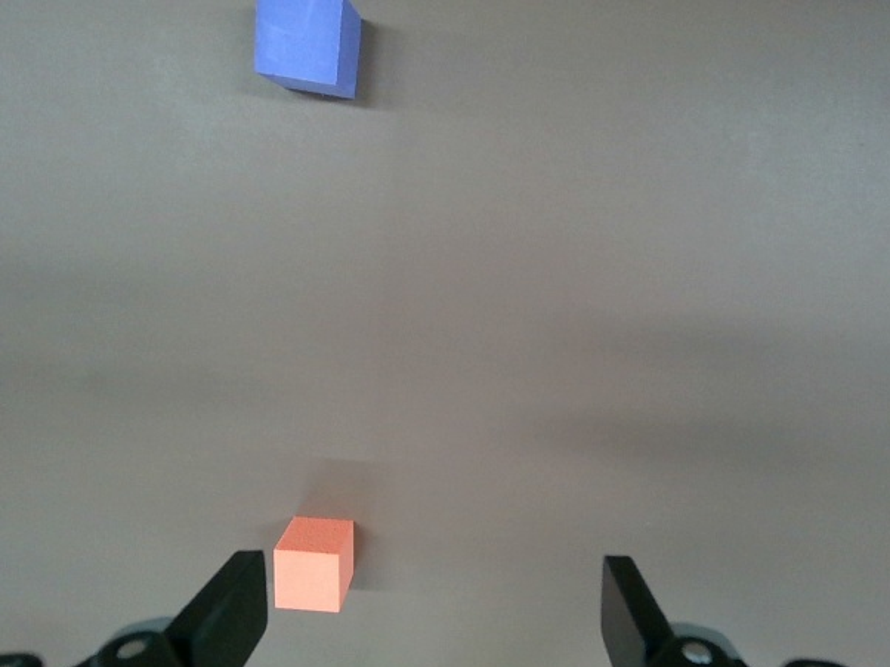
Input: Turn this photo upside down. Is the blue block seen at (306, 37) then to the left or right of the gripper?
Output: Right.
Input: If the image were cropped to keep only x >= width / 2, would the blue block seen at (306, 37) be cut out?
Output: Yes.
